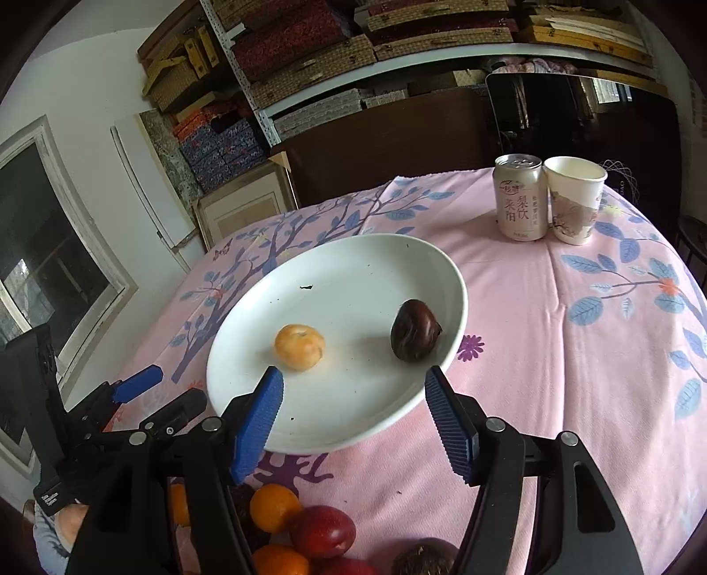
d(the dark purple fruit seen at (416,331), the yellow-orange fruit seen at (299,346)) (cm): 9.5
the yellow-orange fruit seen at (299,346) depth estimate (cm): 22.0
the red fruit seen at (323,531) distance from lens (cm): 10.9
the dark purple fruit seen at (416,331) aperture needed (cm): 3.6
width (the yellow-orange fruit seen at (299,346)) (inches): 1.7
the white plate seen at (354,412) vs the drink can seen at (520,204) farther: drink can
